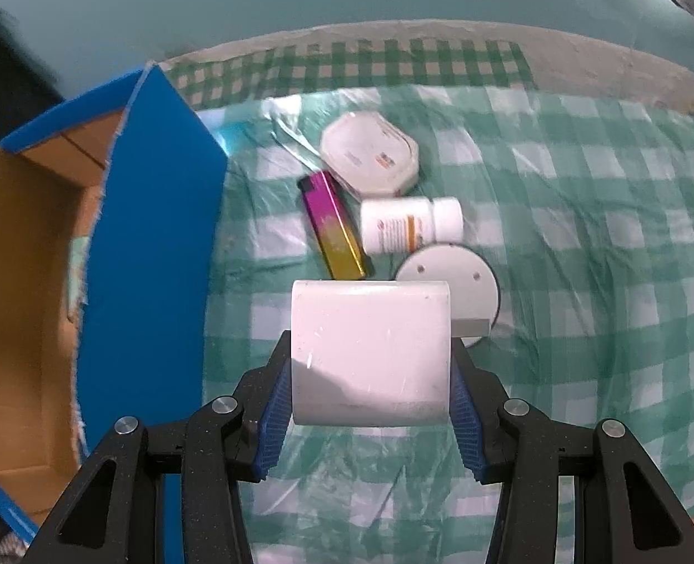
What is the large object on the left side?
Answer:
A blue cardboard box
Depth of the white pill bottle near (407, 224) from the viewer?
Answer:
0.184m
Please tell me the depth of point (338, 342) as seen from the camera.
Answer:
0.109m
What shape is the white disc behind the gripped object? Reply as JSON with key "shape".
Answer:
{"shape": "round"}
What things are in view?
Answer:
A blue box, a white object held in a black gripper, a small white bottle, a round white disc, a white many-sided case and a purple-and-yellow object lie on or above a green checked cloth.
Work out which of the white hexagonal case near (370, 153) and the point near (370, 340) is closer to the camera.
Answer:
the point near (370, 340)
